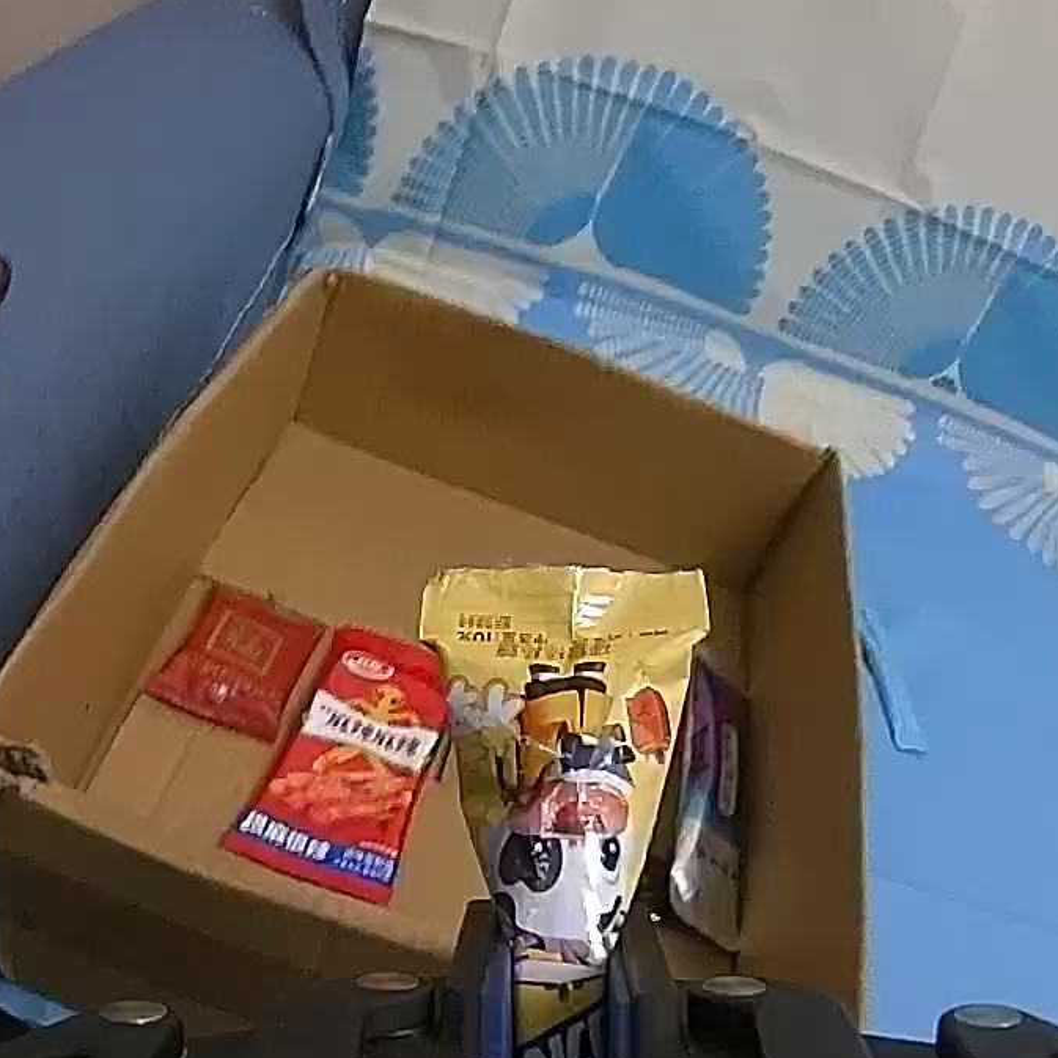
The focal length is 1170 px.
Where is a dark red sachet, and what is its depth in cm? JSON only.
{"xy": [238, 650], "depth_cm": 46.9}
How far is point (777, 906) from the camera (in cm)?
42.9
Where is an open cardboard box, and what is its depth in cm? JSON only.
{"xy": [811, 697], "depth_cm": 48.2}
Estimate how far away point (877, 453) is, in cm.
82.4
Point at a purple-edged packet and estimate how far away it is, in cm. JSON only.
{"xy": [717, 807], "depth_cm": 48.7}
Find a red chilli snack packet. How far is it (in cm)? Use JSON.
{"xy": [348, 767], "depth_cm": 45.2}
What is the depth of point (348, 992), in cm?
9.9
